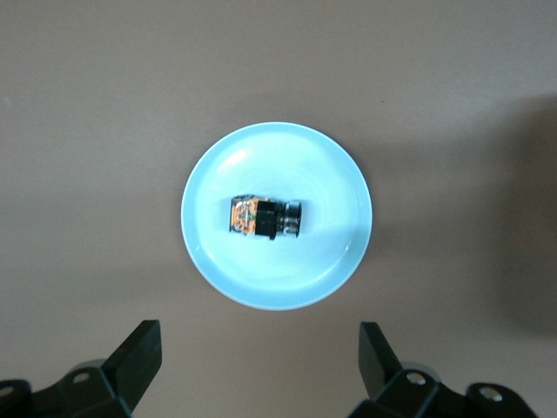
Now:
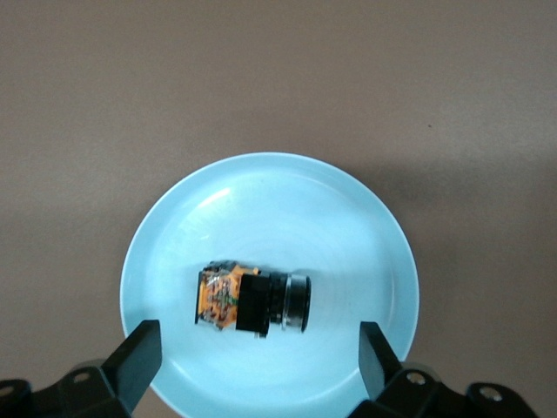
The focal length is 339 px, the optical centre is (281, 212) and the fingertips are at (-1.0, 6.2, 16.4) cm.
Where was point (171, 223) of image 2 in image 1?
[211, 170]
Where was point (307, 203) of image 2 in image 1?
[301, 156]
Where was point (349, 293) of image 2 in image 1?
[328, 215]
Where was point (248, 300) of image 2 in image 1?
[262, 217]
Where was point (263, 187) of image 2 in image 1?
[271, 145]
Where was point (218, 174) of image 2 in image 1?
[241, 137]
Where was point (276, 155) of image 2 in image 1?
[279, 124]
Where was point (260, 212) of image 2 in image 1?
[269, 162]
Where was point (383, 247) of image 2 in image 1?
[350, 186]
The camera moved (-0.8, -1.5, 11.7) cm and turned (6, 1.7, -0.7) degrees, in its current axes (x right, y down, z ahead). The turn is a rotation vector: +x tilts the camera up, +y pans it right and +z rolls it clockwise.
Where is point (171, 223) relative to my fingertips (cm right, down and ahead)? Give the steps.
Same point in image 1: (211, 170)
Lens distortion: small
With the camera's turn undone = (211, 170) rotated by (-6, -1.7, 0.7) degrees = (201, 205)
Parallax in x = 201 − 171 = 30 px
Pixels from centre = 201 − 281 = -80 px
Depth = (focal length × move right − pixels from centre × move ahead) / parallax = (339 × (-0.8) − (-80) × 11.7) / 30 = (-271.2 − (-936)) / 30 = 664.8 / 30 = 22.2 cm
Right of the camera = (x − centre x) × depth / focal length = (171 − 281) × 22.2 / 339 = -7.2 cm
Down from the camera = (y − centre y) × depth / focal length = (223 − 212) × 22.2 / 339 = 0.7 cm
Offset = (right, down, depth) − fingertips = (-7.2, 0.7, 22.2) − (-1.0, 6.2, 16.4) = (-6.2, -5.5, 5.8) cm
Would the fingertips close on that exact spot? no
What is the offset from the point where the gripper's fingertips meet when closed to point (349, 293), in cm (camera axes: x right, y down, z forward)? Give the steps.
Same point in image 1: (328, 215)
Lens distortion: small
With the camera's turn undone = (328, 215) rotated by (-6, -1.7, 0.7) degrees = (318, 251)
Parallax in y = 251 − 293 = -42 px
Pixels from centre = 251 − 212 = 39 px
Depth = (focal length × move down − pixels from centre × move ahead) / parallax = (339 × (-1.5) − 39 × 11.7) / (-42) = (-508.5 − 456.3) / (-42) = -964.8 / (-42) = 23.0 cm
Right of the camera = (x − centre x) × depth / focal length = (349 − 281) × 23.0 / 339 = 4.6 cm
Down from the camera = (y − centre y) × depth / focal length = (293 − 212) × 23.0 / 339 = 5.5 cm
Offset = (right, down, depth) − fingertips = (4.6, 5.5, 23.0) − (-1.0, 6.2, 16.4) = (5.6, -0.7, 6.6) cm
Would the fingertips close on that exact spot? no
